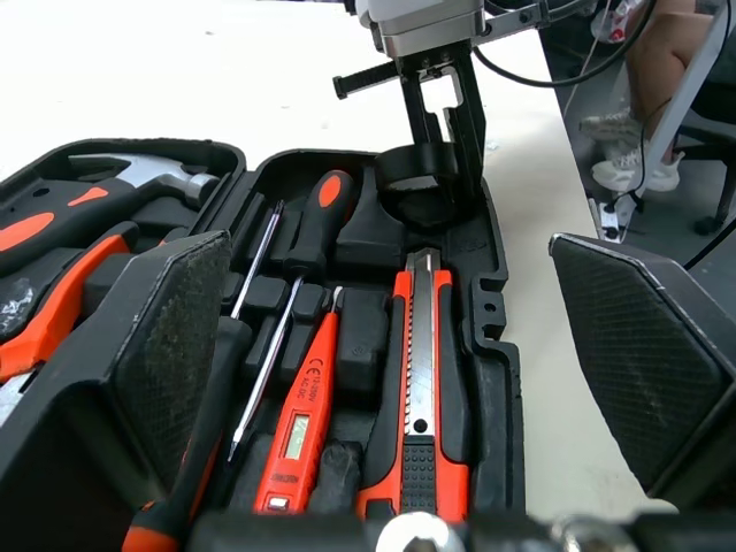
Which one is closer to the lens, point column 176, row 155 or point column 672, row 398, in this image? That's point column 672, row 398.
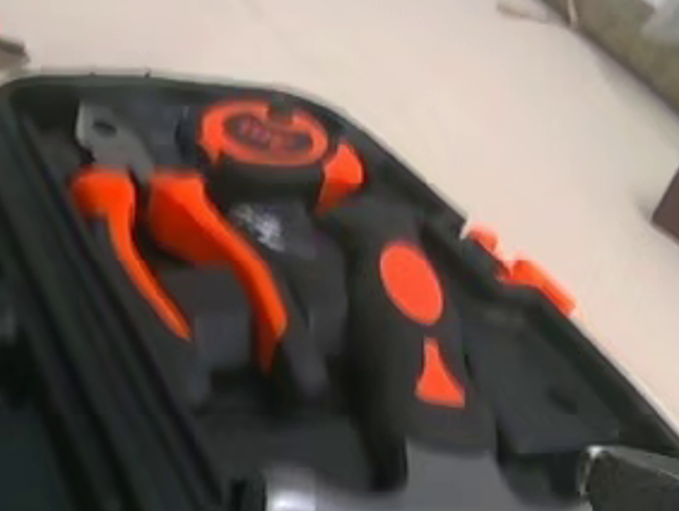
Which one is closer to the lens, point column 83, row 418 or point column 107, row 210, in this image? That's point column 83, row 418.
